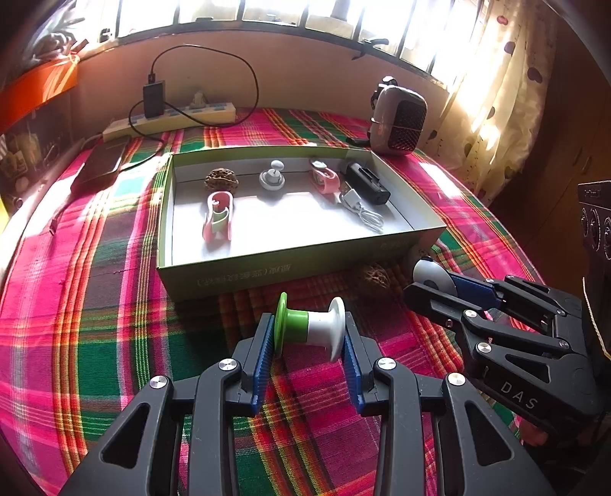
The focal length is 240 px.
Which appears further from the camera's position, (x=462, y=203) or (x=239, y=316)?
(x=462, y=203)

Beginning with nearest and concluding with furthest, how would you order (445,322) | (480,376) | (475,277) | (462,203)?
1. (480,376)
2. (445,322)
3. (475,277)
4. (462,203)

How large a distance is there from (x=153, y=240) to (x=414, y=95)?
17.34 inches

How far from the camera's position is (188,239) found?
0.560ft

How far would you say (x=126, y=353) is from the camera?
106 mm

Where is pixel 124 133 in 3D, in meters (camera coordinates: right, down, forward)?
(-0.313, -0.218, 0.272)

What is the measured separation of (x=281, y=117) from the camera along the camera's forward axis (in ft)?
1.403

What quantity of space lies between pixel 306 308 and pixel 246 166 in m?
0.166

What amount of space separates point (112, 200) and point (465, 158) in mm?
916

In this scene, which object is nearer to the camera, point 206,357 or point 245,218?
point 206,357

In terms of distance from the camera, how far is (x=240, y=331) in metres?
0.136

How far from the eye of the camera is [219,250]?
6.70 inches

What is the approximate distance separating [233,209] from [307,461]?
201mm

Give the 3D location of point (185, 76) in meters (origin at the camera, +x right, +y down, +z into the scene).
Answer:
(-0.254, -0.388, 0.337)

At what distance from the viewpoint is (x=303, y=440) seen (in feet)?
0.329

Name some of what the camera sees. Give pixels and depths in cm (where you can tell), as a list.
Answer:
- green box (244,273): 13.9 cm
- white knob (272,177): 21.9 cm
- white cable (363,210)
- remote (432,273): 13.2 cm
- walnut (220,178): 18.9 cm

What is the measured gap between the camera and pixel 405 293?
139 millimetres

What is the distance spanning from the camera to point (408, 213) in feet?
0.801
